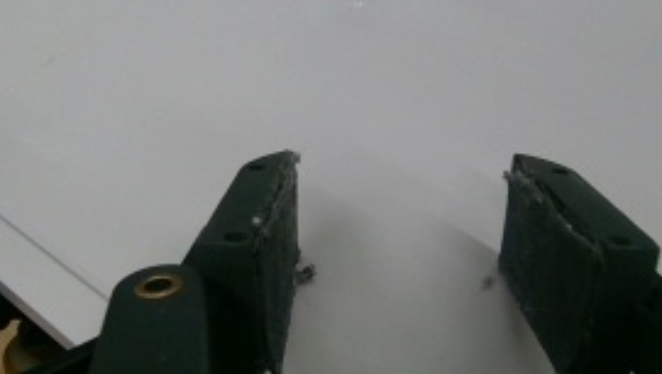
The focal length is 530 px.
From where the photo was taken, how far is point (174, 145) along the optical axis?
0.448ft

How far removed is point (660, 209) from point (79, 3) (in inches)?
7.21

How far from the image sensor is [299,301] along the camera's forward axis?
10.5cm

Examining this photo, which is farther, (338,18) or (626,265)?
(338,18)

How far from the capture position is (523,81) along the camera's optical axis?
150 millimetres

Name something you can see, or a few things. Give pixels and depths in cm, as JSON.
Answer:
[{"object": "white top board", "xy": [331, 35], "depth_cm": 16.6}]

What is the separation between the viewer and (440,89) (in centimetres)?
14.9

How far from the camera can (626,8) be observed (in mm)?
173

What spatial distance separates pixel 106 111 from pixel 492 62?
11.0 cm

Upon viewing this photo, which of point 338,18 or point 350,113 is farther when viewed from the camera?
point 338,18

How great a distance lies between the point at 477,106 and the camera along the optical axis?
14.4 centimetres

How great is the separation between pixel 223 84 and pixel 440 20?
0.240 feet

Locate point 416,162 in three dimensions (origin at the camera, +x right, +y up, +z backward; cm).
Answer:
(2.1, 0.6, -13.1)

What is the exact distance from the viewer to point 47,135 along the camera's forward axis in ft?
0.458

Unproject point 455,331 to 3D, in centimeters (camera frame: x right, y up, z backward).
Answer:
(2.4, -2.7, -10.0)

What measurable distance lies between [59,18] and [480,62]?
5.27 inches

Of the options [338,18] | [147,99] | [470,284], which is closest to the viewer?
[470,284]

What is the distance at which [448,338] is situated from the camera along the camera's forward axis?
0.102 metres
